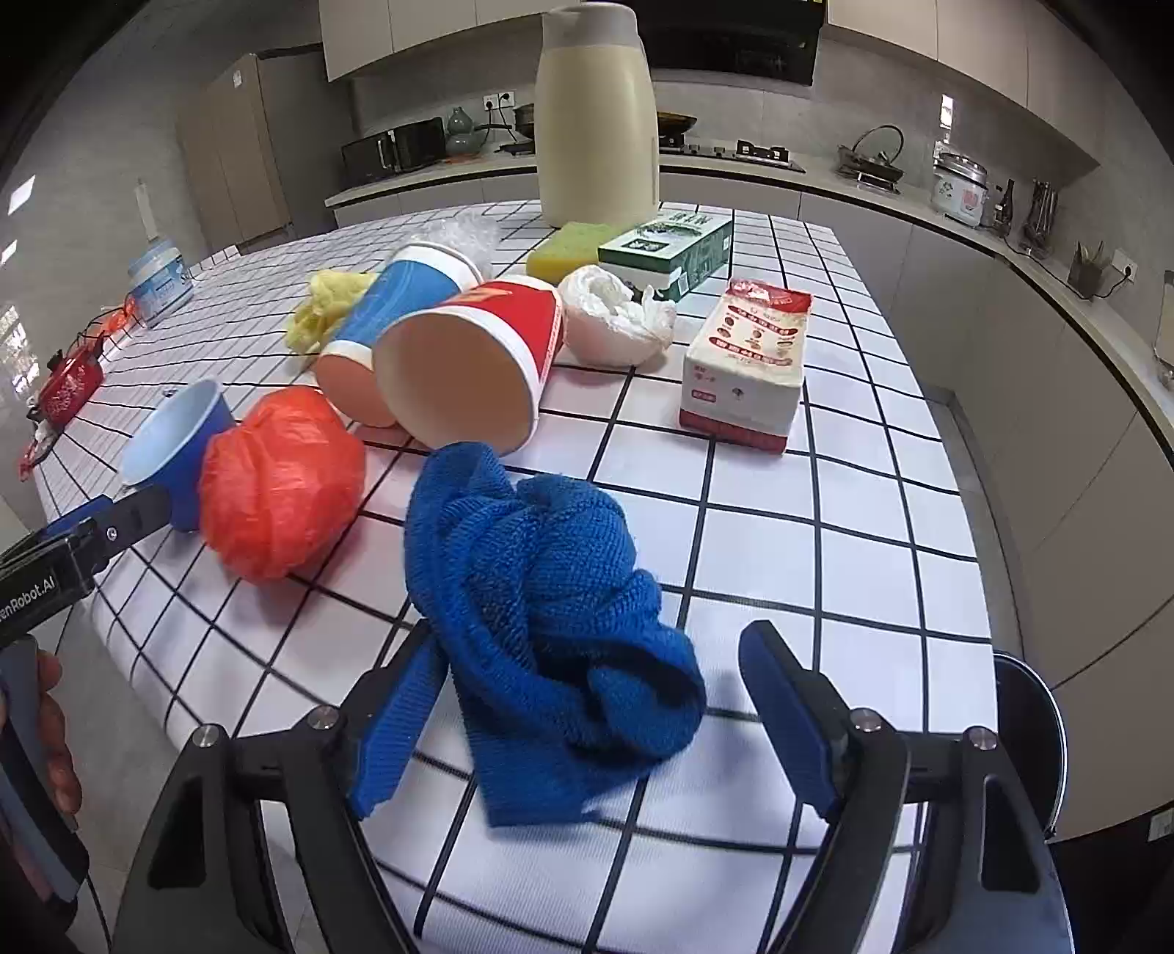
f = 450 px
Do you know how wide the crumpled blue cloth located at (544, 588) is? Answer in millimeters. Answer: That'd be about 55mm.
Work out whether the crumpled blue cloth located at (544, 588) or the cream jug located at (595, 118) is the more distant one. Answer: The farther one is the cream jug.
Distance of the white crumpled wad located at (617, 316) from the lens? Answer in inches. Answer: 8.3in, roughly.
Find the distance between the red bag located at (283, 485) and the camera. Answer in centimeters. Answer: The depth is 12.3cm.
